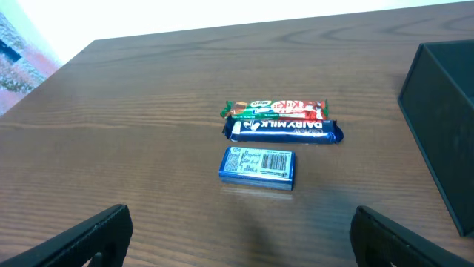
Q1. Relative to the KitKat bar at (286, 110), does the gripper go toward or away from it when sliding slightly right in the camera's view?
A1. toward

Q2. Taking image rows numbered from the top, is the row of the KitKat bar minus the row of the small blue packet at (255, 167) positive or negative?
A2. negative

